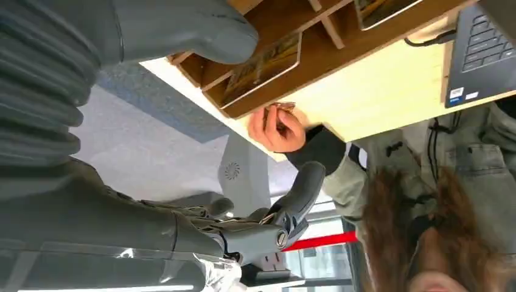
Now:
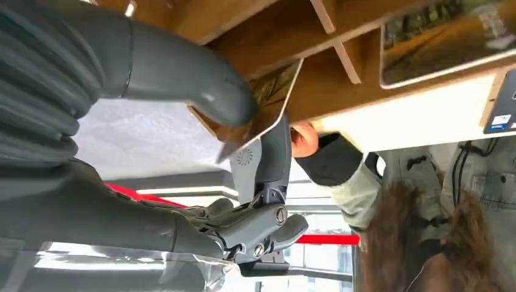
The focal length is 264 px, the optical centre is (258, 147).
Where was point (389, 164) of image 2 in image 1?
[370, 153]
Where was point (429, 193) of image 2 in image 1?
[410, 174]
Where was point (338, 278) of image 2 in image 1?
[337, 283]
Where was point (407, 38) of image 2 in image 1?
[374, 0]
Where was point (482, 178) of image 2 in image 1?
[453, 152]
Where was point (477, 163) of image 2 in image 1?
[446, 140]
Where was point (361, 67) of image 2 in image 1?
[342, 36]
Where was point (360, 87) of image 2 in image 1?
[345, 49]
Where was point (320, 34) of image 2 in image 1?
[311, 14]
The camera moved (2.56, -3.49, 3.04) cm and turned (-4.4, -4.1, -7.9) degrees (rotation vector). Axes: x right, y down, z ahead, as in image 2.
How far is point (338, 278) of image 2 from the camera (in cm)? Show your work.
Match in image 1: (337, 283)
Lens distortion: small
Without the rotation = (337, 283) rotated by (4.4, 4.1, 7.9) degrees = (337, 271)
Parallax in y = 271 - 278 = -7 px, too small to triangulate
Depth by eye ~ 323.2 cm
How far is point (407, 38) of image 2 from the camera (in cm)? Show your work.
Match in image 1: (374, 0)
Lens distortion: small
Without the rotation = (374, 0) rotated by (4.4, 4.1, 7.9) degrees = (426, -14)
Parallax in y = -14 - 38 = -52 px
Pixels from centre = -14 - 147 = -161 px
Depth = (focal length * move down - pixels from centre * move ahead) / parallax = (264 * (-3.49) - (-161) * 3.04) / (-52) = (-921.36 - (-489.44)) / (-52) = -431.92 / (-52) = 8.3 cm
